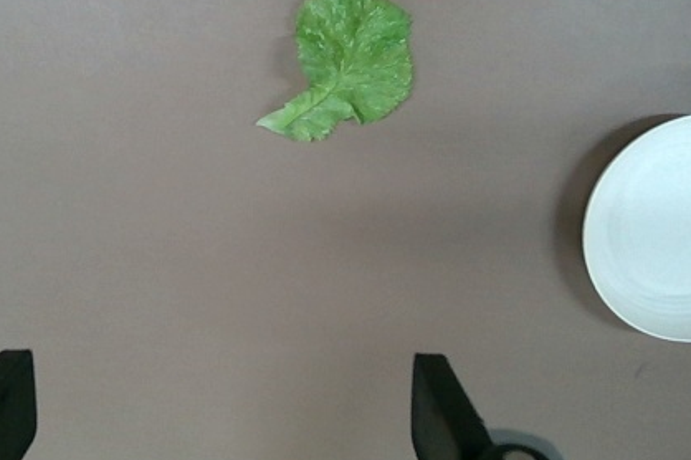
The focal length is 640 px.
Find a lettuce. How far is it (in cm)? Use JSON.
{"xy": [351, 33], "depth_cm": 60.3}
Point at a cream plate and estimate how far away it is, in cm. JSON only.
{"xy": [685, 215], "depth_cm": 62.2}
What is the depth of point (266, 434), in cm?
67.9
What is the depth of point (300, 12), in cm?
60.7
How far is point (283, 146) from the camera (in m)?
0.63
